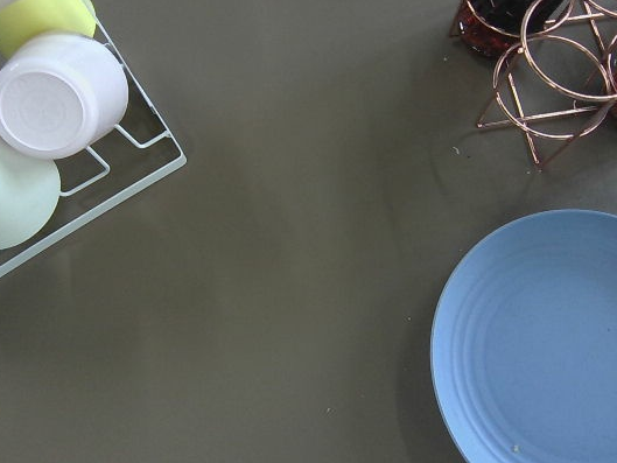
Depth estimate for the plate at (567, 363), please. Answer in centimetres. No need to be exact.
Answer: It's about 41 centimetres away.
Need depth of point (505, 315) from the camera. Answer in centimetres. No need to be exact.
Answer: I'd estimate 42 centimetres.
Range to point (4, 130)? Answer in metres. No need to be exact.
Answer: Somewhere near 0.30 metres.
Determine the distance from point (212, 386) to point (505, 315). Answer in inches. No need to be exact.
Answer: ~9 inches
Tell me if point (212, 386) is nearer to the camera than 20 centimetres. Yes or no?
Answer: no
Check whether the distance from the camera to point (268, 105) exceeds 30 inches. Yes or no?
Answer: no
